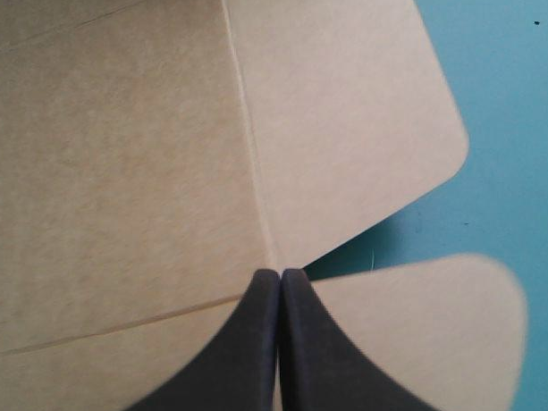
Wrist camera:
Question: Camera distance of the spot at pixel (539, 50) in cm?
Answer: 31.3

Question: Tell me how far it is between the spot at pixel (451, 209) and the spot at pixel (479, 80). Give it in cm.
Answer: 10.3

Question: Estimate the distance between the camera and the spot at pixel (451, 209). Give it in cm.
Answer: 26.1

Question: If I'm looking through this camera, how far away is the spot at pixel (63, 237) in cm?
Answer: 25.1

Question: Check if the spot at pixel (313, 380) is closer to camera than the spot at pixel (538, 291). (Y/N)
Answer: Y.

